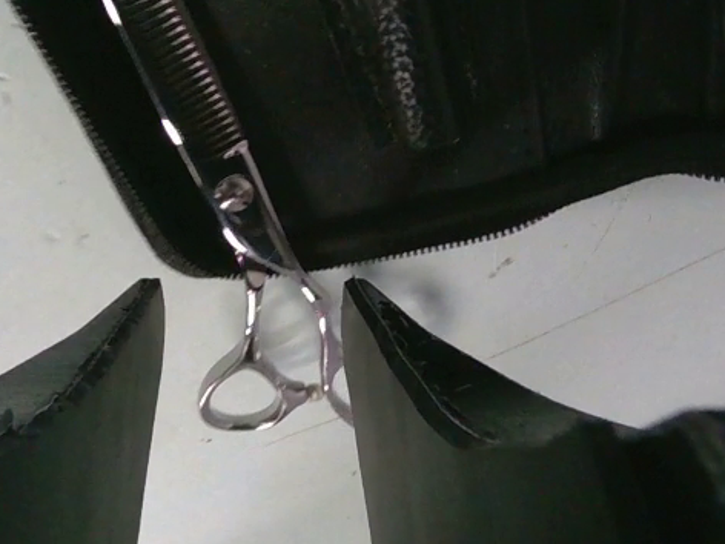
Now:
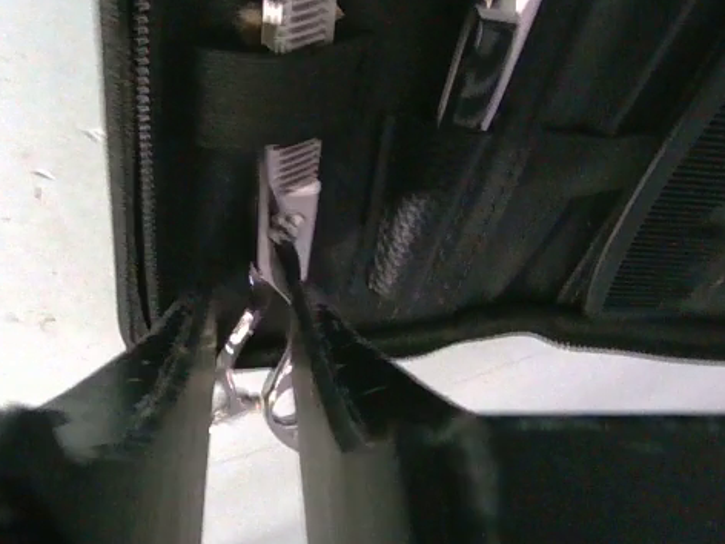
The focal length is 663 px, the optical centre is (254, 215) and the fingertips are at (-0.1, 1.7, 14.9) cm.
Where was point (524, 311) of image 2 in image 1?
[653, 139]
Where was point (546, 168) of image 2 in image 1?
out of view
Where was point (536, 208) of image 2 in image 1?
out of view
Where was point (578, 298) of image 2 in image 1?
out of view
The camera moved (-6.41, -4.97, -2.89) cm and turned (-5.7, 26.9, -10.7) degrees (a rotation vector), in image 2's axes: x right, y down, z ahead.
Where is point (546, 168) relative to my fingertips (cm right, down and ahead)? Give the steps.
In image 1: out of view, so can't triangulate
Depth ≈ 14.8 cm
Right of the camera = (x - centre x) · depth / focal length = (546 - 254) · 14.8 / 663 = 6.5 cm
Down from the camera = (y - centre y) · depth / focal length = (168 - 215) · 14.8 / 663 = -1.0 cm
From the fingertips = (right, down, depth) - fingertips = (6.5, -1.0, 14.8) - (-0.1, 1.7, 14.9) = (6.6, -2.7, -0.1) cm
Between the fingers? no
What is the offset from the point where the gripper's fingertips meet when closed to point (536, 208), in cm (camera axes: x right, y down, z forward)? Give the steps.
In image 1: out of view, so can't triangulate
Depth ≈ 15.8 cm
Right of the camera = (x - centre x) · depth / focal length = (536 - 254) · 15.8 / 663 = 6.7 cm
Down from the camera = (y - centre y) · depth / focal length = (208 - 215) · 15.8 / 663 = -0.2 cm
From the fingertips = (right, down, depth) - fingertips = (6.7, -0.2, 15.8) - (-0.1, 1.7, 14.9) = (6.8, -1.9, 0.9) cm
Between the fingers? no
